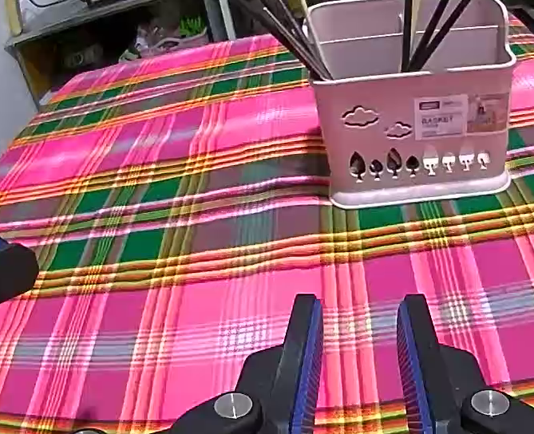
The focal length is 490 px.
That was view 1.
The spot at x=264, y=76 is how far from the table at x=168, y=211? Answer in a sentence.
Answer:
A string stretched from the table at x=168, y=211 to the spot at x=264, y=76 would measure 26 cm.
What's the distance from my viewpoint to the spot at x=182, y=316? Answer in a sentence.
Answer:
The camera sees the spot at x=182, y=316 at a depth of 34 cm.
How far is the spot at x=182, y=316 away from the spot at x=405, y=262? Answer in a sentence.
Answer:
The direct distance between the spot at x=182, y=316 and the spot at x=405, y=262 works out to 16 cm.
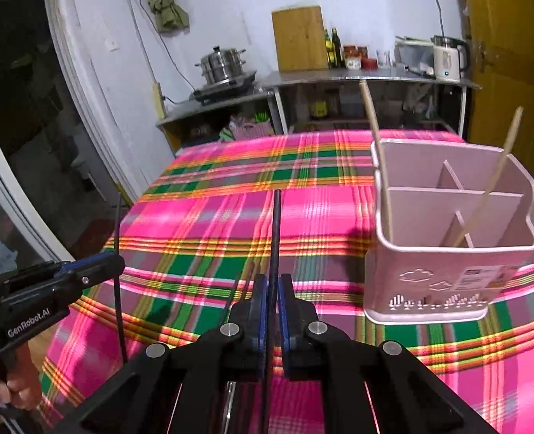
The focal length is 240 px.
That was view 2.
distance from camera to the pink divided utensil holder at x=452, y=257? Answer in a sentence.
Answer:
From the viewpoint of this photo, the pink divided utensil holder at x=452, y=257 is 12 cm away.
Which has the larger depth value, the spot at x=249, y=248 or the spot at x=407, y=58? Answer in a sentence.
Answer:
In terms of distance to the camera, between the spot at x=249, y=248 and the spot at x=407, y=58 the larger belongs to the spot at x=407, y=58.
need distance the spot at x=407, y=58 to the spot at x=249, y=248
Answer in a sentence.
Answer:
A straight line from the spot at x=407, y=58 to the spot at x=249, y=248 would be 144 cm long.
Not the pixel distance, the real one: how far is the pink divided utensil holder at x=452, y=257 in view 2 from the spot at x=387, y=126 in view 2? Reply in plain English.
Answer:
Straight-line distance, the pink divided utensil holder at x=452, y=257 in view 2 to the spot at x=387, y=126 in view 2: 133 cm.
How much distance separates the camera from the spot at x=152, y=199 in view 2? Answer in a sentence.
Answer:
The spot at x=152, y=199 in view 2 has a depth from the camera of 49 cm.
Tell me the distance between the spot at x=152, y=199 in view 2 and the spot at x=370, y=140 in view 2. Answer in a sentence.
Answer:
A straight line from the spot at x=152, y=199 in view 2 to the spot at x=370, y=140 in view 2 would be 50 cm long.
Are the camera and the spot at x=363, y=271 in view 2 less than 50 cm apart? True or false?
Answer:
True.
